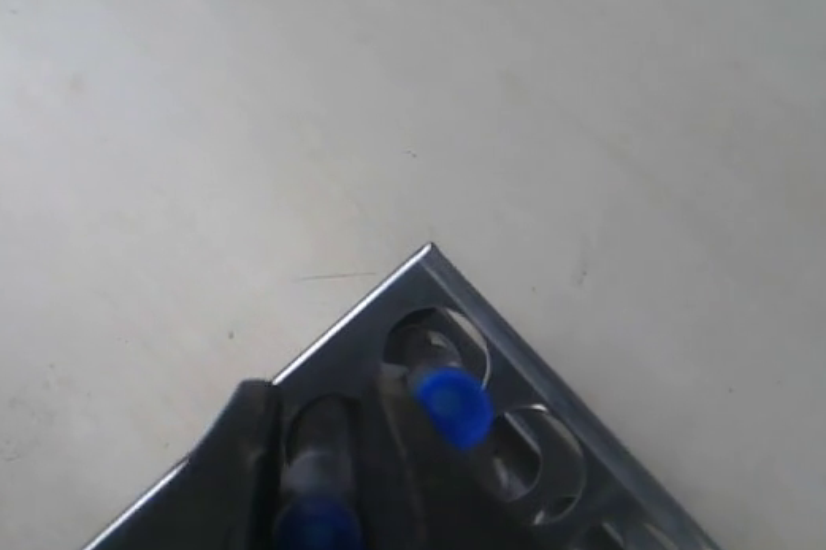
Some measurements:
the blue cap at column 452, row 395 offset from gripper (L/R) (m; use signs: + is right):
0.02
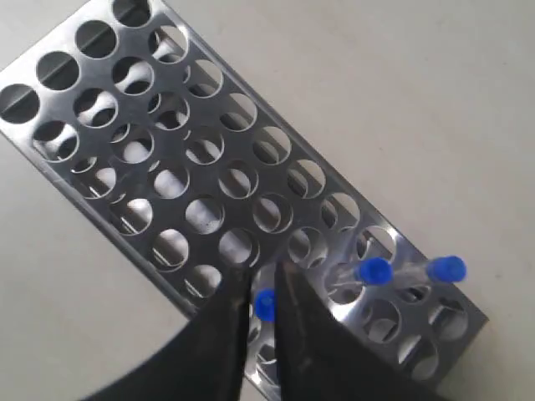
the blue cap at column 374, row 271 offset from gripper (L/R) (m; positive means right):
0.05
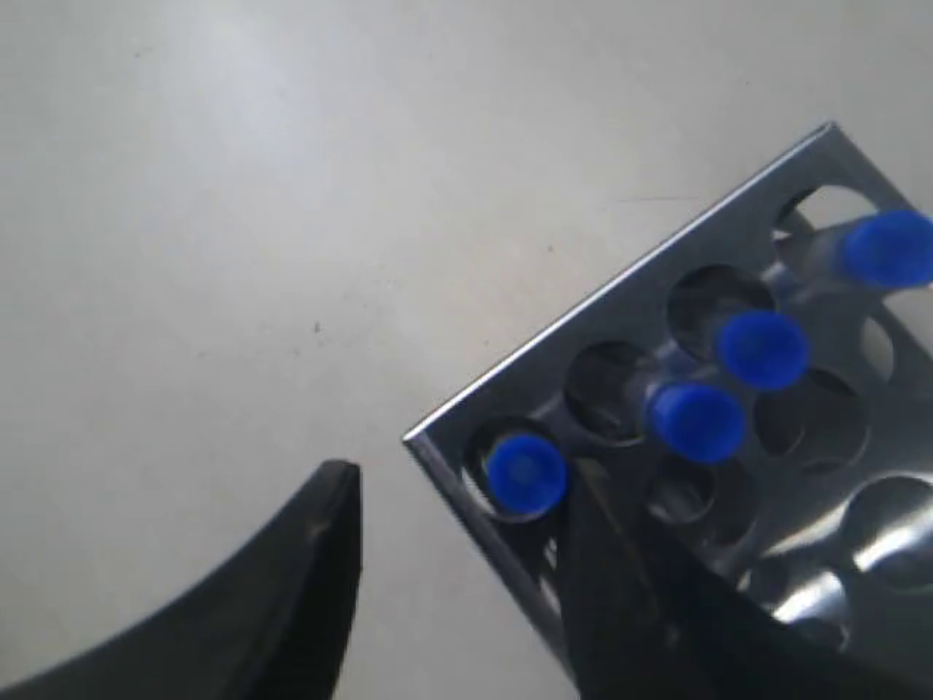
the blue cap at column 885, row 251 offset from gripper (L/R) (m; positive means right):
0.06
